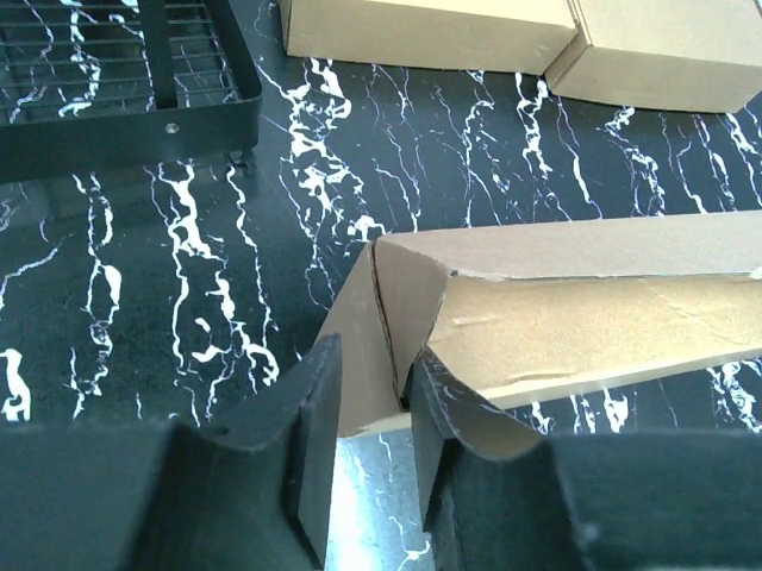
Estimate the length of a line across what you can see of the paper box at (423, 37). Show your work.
Real span ≈ 26.3 cm
Edges: (283, 37), (572, 37)
Span in pixels = 572 - 283 = 289 px
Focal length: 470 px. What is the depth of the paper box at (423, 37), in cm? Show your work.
Distance = focal length × real span / span in pixels = 470 × 26.3 / 289 = 42.8 cm
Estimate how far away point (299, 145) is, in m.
0.37
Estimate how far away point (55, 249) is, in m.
0.30
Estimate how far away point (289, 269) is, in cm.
34.0
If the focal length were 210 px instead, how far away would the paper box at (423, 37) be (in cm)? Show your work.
Distance = focal length × real span / span in pixels = 210 × 26.3 / 289 = 19.1 cm
